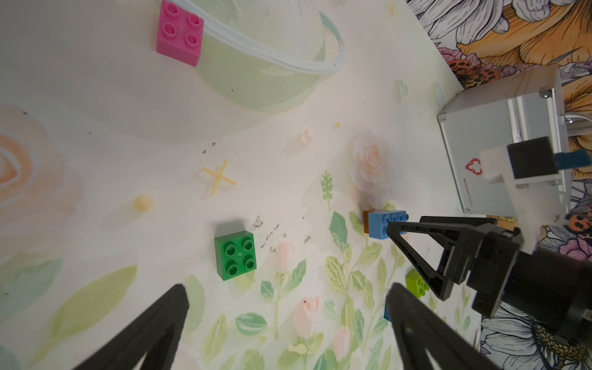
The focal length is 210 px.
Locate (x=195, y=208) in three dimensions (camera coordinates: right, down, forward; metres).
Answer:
(-0.084, 0.024, 0.186)

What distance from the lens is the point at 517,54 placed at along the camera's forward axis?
0.469 m

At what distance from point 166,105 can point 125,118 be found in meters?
0.032

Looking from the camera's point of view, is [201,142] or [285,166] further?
[285,166]

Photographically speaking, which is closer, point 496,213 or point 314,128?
point 314,128

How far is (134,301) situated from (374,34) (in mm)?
455

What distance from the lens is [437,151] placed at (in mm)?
464

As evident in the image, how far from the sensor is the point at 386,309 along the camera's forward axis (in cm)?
33.2

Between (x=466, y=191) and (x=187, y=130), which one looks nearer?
(x=187, y=130)

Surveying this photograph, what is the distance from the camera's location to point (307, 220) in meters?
0.254

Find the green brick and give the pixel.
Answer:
(236, 255)

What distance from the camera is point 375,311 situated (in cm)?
31.9

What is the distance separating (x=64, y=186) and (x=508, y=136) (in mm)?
635

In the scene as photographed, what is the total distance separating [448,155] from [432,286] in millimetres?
405

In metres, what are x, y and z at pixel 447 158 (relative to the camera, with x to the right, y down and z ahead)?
(0.374, -0.045, 0.491)

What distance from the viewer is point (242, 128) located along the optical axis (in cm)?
21.3

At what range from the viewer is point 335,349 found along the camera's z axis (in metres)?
0.271

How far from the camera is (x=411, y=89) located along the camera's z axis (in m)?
0.413
